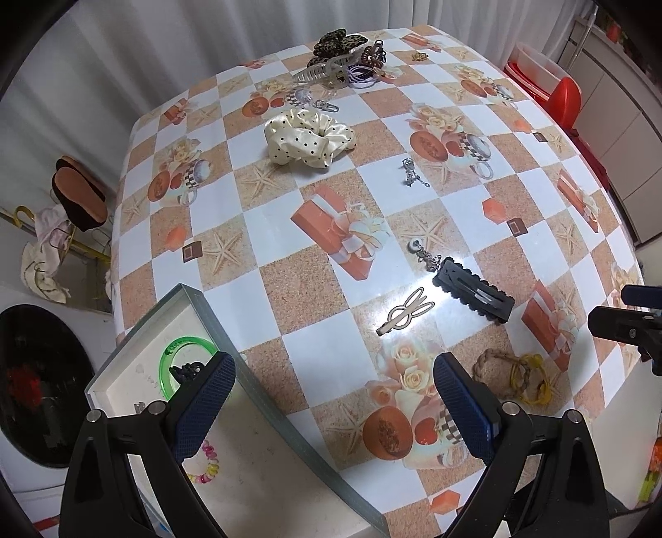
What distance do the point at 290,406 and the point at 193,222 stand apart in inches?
8.63

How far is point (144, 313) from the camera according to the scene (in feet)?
0.75

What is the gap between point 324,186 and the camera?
0.817ft

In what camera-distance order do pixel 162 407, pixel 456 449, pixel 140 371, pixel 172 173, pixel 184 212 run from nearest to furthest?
pixel 162 407
pixel 456 449
pixel 140 371
pixel 184 212
pixel 172 173

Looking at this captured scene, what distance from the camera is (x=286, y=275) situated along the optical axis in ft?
0.75

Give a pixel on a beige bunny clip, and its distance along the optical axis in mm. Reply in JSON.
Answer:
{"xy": [406, 317], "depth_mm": 211}

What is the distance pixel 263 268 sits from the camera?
232 millimetres

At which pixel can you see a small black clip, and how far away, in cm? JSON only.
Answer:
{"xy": [188, 369], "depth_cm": 19.4}

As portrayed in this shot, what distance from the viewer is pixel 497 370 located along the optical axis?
19.1 cm

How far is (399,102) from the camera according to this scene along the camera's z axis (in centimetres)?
27.9

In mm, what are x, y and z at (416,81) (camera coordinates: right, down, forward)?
(130, -316, 292)

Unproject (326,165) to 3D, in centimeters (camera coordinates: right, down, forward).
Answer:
(-0.8, -12.0, 24.3)

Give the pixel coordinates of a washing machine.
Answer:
(37, 385)

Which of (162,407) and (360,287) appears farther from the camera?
(360,287)

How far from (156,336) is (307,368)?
164 millimetres

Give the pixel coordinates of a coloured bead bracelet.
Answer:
(205, 464)

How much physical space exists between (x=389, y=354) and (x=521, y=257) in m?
0.17

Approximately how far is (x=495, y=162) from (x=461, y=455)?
327 mm

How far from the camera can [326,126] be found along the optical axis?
9.66 inches

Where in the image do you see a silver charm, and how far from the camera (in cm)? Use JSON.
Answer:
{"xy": [424, 253], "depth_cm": 22.2}

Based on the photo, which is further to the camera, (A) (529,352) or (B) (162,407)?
(A) (529,352)

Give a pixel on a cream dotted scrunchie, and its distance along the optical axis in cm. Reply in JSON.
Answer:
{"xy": [308, 139], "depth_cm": 21.4}

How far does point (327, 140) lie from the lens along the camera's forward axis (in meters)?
0.22
